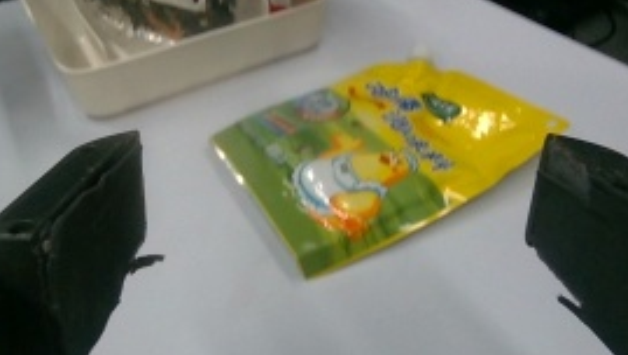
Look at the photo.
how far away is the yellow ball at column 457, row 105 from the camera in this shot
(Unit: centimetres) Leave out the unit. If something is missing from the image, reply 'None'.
None

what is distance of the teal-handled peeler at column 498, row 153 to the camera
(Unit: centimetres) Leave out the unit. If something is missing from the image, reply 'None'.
None

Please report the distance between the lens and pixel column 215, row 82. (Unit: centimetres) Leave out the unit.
41.1

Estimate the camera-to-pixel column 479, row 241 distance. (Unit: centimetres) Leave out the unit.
30.2

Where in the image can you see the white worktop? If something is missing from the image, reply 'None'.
column 444, row 351

